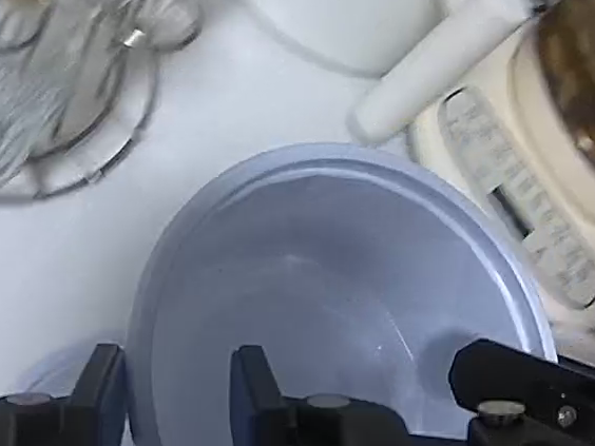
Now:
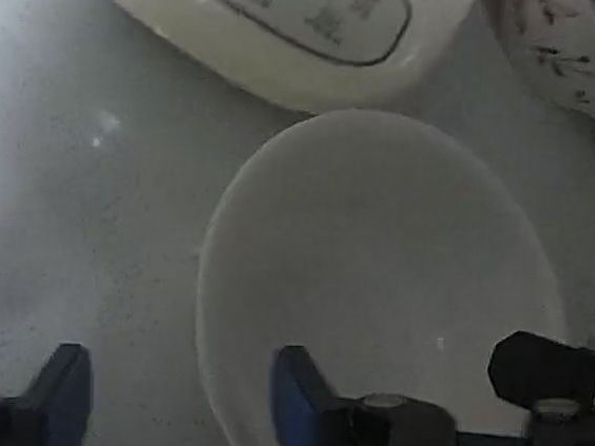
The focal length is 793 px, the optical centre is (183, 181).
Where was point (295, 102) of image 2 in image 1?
hidden
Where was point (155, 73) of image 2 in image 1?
hidden
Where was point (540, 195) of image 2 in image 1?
out of view
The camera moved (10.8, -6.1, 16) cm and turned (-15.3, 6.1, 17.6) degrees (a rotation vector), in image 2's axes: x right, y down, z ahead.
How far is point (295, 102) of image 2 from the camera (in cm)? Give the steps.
Match in image 1: hidden, so can't triangulate
Depth by eye ≈ 23.6 cm
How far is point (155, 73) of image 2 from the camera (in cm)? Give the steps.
Match in image 1: hidden, so can't triangulate
Depth by eye ≈ 25.4 cm
